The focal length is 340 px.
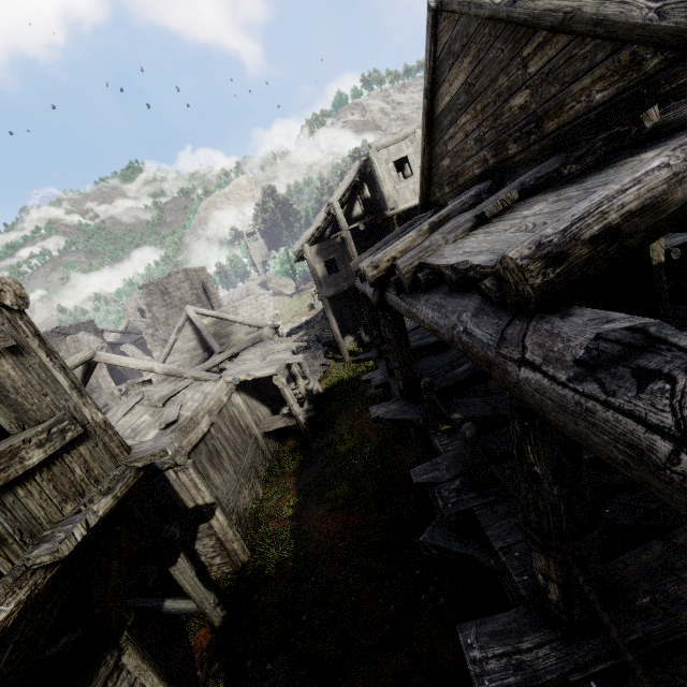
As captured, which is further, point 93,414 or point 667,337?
point 93,414

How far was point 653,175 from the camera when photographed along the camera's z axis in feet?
6.30

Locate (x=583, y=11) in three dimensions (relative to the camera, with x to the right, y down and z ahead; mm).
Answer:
(2254, -3121, 3227)

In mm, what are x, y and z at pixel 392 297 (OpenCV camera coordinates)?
(765, -714, 5379)

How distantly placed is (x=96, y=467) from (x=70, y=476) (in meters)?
0.35

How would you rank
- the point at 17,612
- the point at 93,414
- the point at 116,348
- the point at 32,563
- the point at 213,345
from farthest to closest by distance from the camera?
the point at 116,348
the point at 213,345
the point at 93,414
the point at 32,563
the point at 17,612

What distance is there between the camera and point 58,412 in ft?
13.5

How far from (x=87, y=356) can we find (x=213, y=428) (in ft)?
19.8

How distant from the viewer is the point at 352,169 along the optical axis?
697 inches

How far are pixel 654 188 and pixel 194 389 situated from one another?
14185mm

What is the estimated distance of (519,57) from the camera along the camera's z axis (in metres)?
4.27

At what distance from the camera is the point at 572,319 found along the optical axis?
1763 mm

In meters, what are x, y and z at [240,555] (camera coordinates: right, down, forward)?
(-3.18, 6.59, 10.67)

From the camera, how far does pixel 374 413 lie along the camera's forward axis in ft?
21.6

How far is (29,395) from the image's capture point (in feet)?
12.6

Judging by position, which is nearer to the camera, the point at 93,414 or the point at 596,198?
the point at 596,198

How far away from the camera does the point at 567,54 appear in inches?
142

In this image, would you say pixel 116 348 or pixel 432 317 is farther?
pixel 116 348

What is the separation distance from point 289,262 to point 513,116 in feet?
159

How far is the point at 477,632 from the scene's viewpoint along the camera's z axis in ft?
8.86

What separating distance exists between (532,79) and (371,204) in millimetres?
16921

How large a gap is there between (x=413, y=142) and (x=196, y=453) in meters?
15.5

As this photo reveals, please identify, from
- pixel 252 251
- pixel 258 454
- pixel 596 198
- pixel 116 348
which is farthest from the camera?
pixel 252 251
